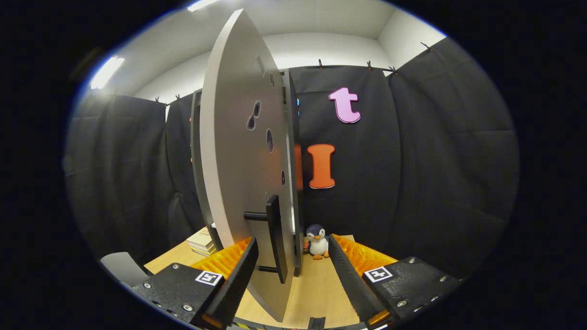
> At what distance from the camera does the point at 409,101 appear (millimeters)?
Roughly 755 mm from the viewpoint.
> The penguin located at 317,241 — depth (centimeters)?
Roughly 67.5 cm from the viewpoint.
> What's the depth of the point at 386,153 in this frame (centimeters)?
It's about 87.5 cm away.
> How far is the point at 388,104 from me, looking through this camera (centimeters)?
Estimated at 84.6 cm.
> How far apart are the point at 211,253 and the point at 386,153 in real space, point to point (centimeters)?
I get 123.6 cm.
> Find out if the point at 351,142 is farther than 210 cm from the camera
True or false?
False
